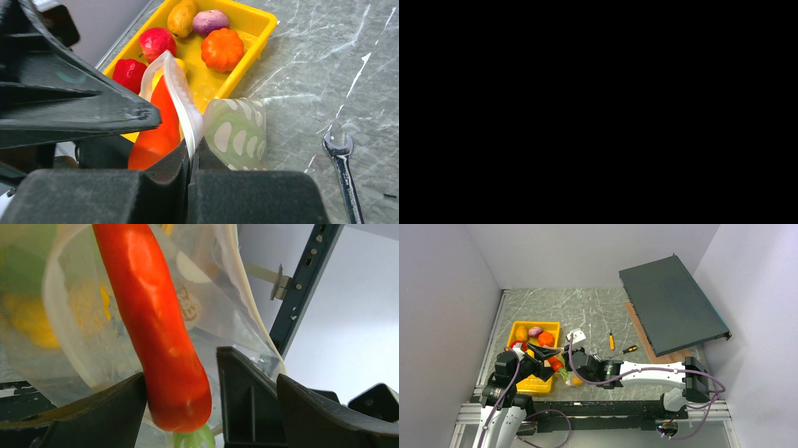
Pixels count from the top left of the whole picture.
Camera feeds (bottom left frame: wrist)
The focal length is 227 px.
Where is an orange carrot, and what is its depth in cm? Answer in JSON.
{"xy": [156, 328], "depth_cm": 11.5}
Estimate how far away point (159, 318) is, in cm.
11.5
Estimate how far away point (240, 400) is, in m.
0.176
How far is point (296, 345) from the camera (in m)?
0.843
